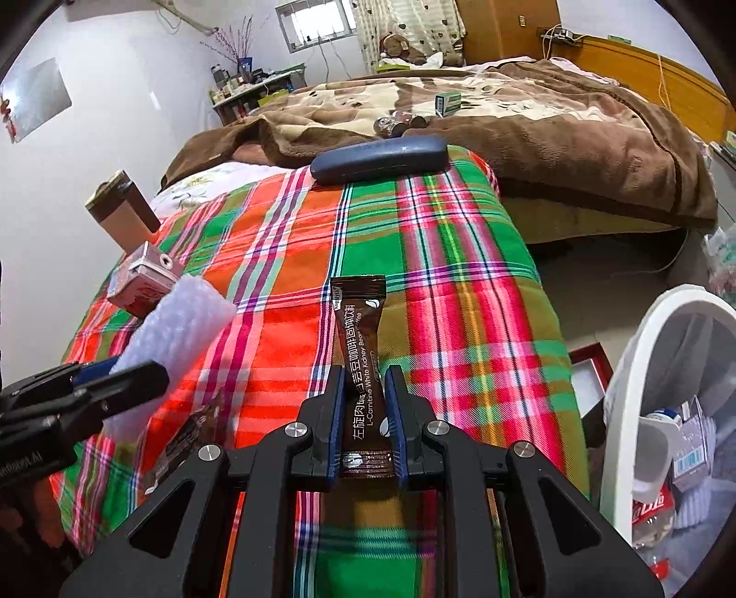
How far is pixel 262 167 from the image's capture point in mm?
617

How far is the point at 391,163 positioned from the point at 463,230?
122mm

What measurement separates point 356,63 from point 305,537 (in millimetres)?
2799

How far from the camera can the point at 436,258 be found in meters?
0.175

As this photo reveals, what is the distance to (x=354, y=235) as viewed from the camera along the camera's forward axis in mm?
216

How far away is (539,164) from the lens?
401 mm

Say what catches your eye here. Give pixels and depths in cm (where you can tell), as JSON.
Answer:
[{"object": "coffee sachet", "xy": [361, 349], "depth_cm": 11.7}, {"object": "white bin", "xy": [644, 349]}]

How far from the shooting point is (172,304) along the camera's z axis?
123mm

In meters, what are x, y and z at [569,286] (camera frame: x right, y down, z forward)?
(0.615, -0.053, 0.669)

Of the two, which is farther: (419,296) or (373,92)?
(373,92)

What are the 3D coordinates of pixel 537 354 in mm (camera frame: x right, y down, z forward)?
(89, 25, 121)

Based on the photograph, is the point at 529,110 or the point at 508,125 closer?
the point at 508,125

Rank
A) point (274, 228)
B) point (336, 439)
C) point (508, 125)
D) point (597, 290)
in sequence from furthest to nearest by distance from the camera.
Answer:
1. point (597, 290)
2. point (508, 125)
3. point (274, 228)
4. point (336, 439)

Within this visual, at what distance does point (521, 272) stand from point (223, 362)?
199mm

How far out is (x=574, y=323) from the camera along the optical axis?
23.62 inches

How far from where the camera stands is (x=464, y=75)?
1.095 m

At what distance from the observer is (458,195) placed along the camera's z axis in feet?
0.715

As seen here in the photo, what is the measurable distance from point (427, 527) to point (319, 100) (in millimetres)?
1212
